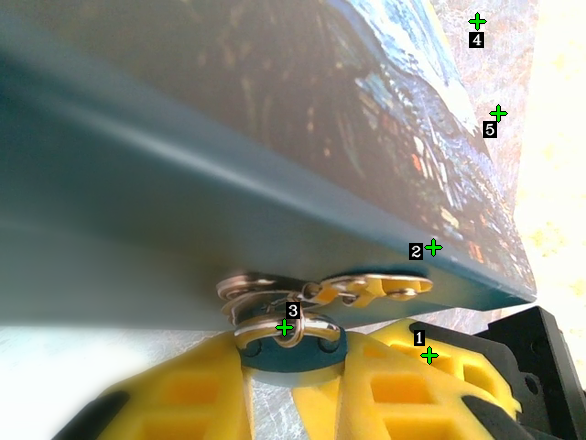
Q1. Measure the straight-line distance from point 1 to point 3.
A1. Approx. 6.9 cm

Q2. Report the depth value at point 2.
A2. Approx. 6.5 cm

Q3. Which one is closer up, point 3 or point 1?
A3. Point 3

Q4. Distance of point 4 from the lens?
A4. Approx. 36.1 cm

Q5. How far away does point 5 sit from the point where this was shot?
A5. Approx. 43.9 cm

